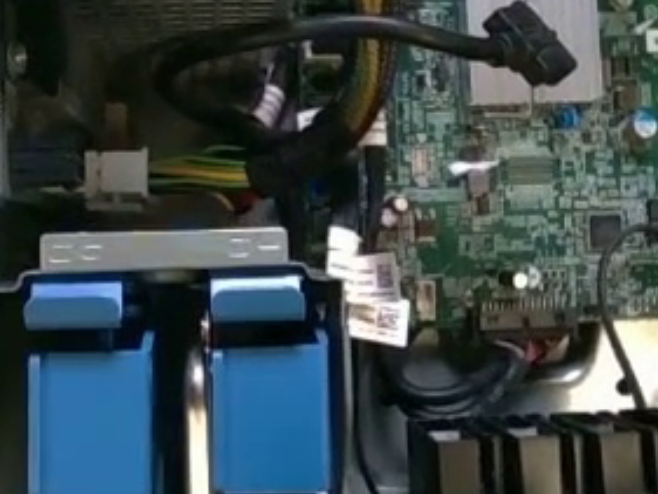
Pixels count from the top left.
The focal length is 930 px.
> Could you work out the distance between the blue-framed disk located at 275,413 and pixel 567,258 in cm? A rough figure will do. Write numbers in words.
Eighteen centimetres
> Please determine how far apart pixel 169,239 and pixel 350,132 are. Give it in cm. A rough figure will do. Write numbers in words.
Eight centimetres
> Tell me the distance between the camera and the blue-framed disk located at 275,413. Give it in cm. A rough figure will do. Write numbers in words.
Seventeen centimetres
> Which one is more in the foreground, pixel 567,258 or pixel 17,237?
Pixel 17,237
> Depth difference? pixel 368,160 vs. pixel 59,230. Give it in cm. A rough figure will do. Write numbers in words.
Five centimetres
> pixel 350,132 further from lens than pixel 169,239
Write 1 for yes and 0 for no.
1
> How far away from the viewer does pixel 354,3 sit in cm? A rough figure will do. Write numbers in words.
Twenty-three centimetres
